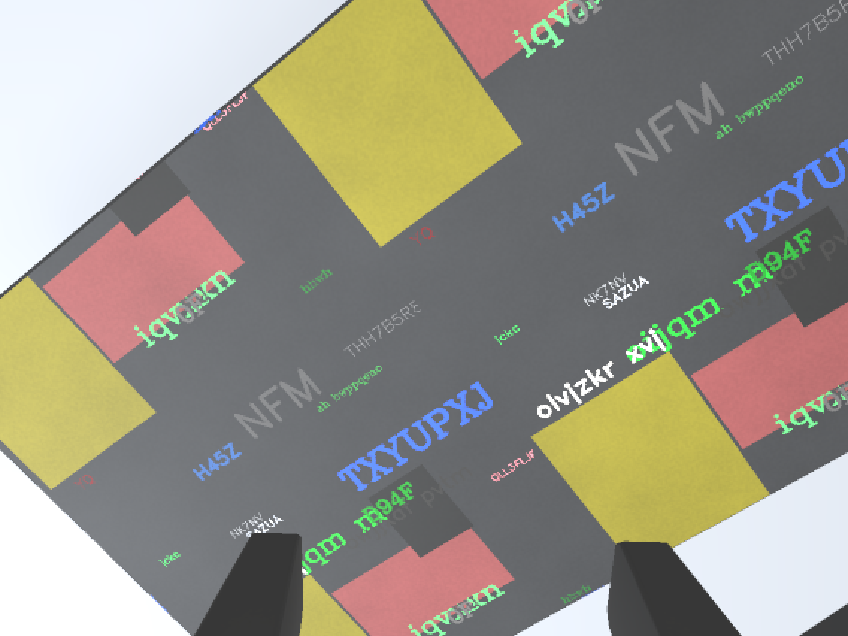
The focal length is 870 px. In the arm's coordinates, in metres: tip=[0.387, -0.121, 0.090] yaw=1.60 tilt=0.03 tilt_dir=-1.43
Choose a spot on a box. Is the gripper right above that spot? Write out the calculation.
Box: at (450, 312)
Going straight down, the gripper lands at: (446, 380)
Gap right in the image ~ 0.000 m
Gap up in the image ~ 0.016 m
Image right, in the arm's axes = (cos(yaw), sin(yaw)) = (cos(1.60), sin(1.60)) = (-0.029, 1.000)
Image up, in the arm's axes = (-sin(yaw), cos(yaw)) = (-1.000, -0.029)
Move = gap right * image right + gap up * image up = 0.000 * (-0.029, 1.000) + 0.016 * (-1.000, -0.029) = (-0.016, 0.000) m
New position = tip + move = (0.387, -0.121) + (-0.016, 0.000) = (0.371, -0.121) m
Length of the move = sqrt((-0.016)**2 + 0.000**2) = 0.016 m
Lined up (within 0.02 m)? 0.016 < 0.02, so yes
